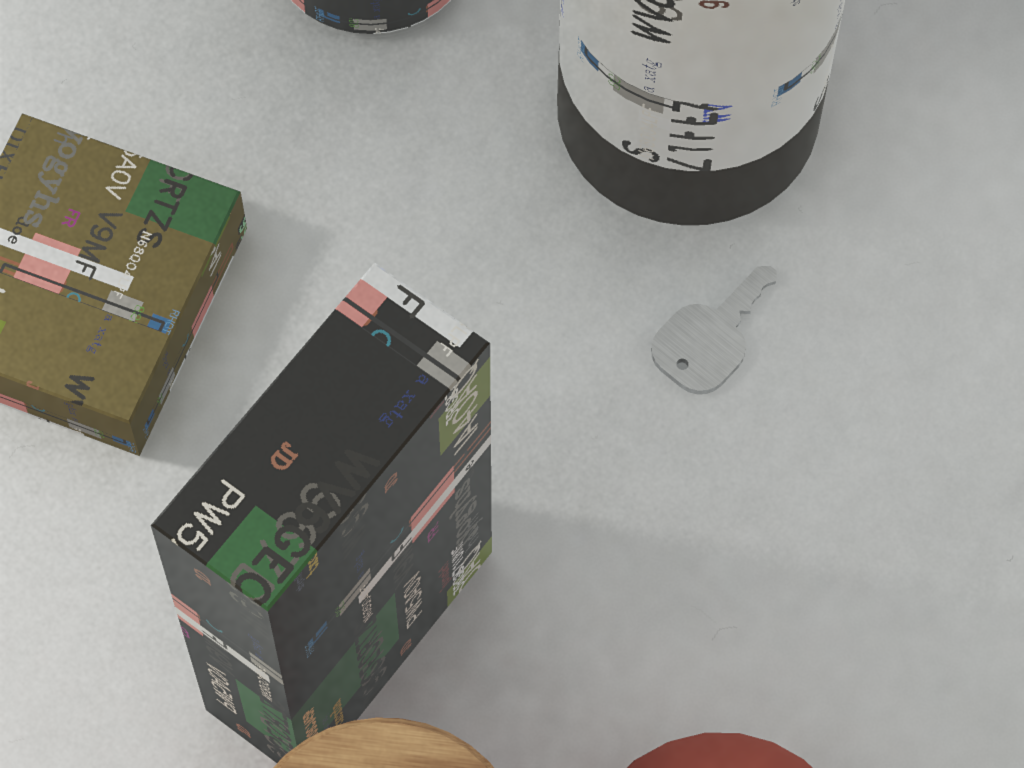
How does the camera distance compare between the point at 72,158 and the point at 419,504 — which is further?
the point at 72,158

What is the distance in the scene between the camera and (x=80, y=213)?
99.5cm

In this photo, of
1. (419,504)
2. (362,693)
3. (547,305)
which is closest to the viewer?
(419,504)

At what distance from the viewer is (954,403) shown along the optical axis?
3.288 feet

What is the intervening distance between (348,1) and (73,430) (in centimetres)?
16.8

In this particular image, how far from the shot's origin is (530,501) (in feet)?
3.243

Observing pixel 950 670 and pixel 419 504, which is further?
pixel 950 670

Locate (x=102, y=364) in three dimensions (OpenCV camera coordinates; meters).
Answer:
(-0.128, -0.006, 0.975)

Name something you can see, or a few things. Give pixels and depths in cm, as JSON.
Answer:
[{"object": "key", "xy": [708, 337], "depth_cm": 100.7}]

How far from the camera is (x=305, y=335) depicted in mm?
1011

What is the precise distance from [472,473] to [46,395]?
6.12 inches

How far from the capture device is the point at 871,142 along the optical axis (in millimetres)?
1038

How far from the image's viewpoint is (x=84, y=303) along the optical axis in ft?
3.225

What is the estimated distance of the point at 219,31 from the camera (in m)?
1.054

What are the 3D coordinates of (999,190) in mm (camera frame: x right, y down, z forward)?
(161, -64, 1032)

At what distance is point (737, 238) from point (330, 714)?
218 mm

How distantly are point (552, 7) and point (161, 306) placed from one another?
0.178 metres

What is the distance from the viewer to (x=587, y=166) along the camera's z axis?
1.023 m
